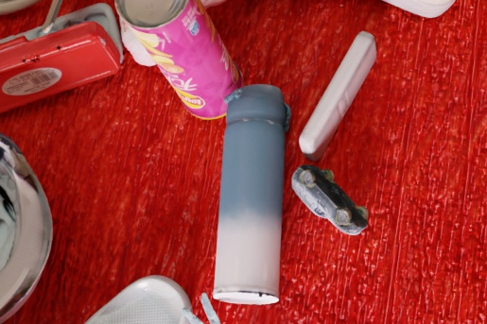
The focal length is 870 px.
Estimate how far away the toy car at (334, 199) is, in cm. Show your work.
Opposite edges: (299, 166), (360, 233)
Actual size across the view ≈ 8.9 cm
Size in pixels = sqrt((360 - 299)^2 + (233 - 166)^2) = 91 px
Depth = focal length * actual size / size in pixels = 870 * 8.9 / 91 = 85.1 cm
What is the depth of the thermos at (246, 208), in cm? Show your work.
Opposite edges: (260, 85), (244, 303)
Actual size across the view ≈ 21.8 cm
Size in pixels = sqrt((260 - 244)^2 + (303 - 85)^2) = 219 px
Depth = focal length * actual size / size in pixels = 870 * 21.8 / 219 = 86.6 cm
